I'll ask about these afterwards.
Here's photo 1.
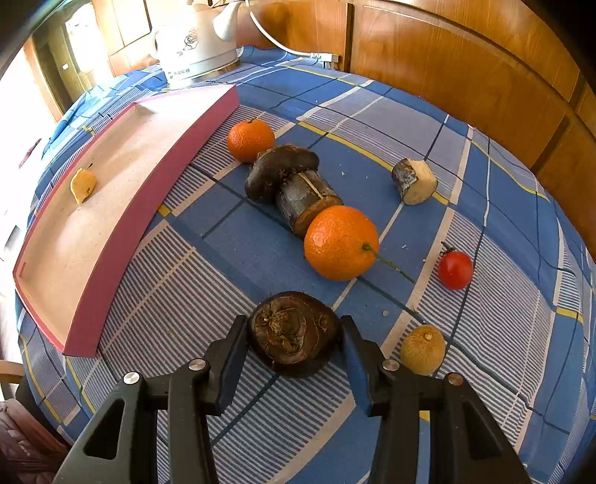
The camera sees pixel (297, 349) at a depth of 9.8 cm.
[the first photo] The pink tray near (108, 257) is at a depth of 11.4 cm.
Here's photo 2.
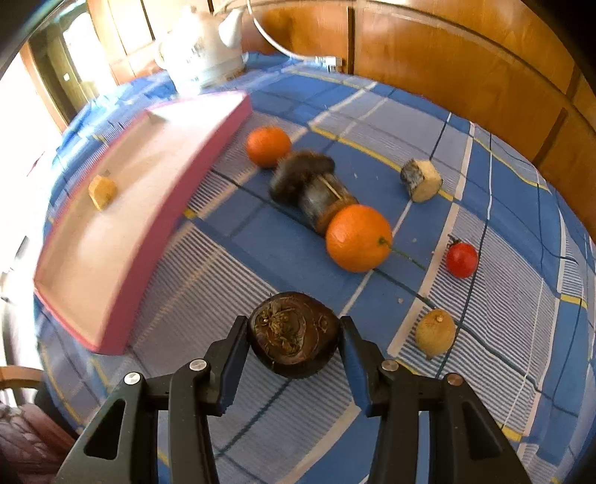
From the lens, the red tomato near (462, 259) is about 12.8 cm away.
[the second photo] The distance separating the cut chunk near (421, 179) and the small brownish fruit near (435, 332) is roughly 11.4 cm.
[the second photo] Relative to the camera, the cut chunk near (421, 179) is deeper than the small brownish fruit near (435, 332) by 4.2 cm.
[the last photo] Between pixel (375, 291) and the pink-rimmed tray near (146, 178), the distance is 25.1 cm.
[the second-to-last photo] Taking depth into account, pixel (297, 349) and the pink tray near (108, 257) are 13.0 cm apart.
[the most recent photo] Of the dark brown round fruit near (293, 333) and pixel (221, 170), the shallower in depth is the dark brown round fruit near (293, 333).
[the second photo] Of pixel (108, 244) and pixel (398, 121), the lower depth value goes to pixel (108, 244).
